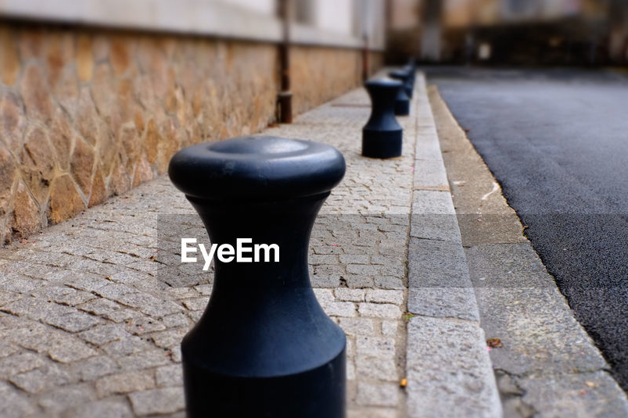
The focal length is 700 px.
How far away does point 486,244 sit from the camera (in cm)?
407

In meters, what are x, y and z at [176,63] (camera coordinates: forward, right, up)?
(6.00, -1.17, 1.24)

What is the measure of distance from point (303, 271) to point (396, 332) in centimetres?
87

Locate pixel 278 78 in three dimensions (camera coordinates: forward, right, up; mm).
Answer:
(9715, -486, 1795)

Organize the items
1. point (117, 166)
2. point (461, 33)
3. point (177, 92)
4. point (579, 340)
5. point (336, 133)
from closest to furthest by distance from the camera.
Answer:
point (579, 340), point (117, 166), point (177, 92), point (336, 133), point (461, 33)

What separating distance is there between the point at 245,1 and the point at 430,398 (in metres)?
7.22

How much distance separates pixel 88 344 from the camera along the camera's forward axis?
2541 mm

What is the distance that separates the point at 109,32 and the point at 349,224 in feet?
7.28

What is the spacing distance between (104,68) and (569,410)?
389 centimetres

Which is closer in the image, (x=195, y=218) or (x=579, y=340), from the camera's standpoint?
(x=579, y=340)

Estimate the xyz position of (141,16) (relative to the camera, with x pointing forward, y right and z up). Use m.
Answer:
(5.25, -1.28, 1.42)

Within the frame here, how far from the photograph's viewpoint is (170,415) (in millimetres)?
2035

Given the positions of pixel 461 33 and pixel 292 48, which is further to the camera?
pixel 461 33

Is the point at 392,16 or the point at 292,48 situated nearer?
the point at 292,48

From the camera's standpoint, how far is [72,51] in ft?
14.8

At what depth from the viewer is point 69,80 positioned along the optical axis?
448cm

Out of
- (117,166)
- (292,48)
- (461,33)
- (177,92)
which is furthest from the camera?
(461,33)

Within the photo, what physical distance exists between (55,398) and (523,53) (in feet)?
122

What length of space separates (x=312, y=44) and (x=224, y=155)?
10835 mm

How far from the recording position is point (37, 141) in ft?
13.6

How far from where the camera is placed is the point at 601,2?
1363 inches

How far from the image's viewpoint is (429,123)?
963 centimetres

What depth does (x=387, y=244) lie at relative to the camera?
3.88 m
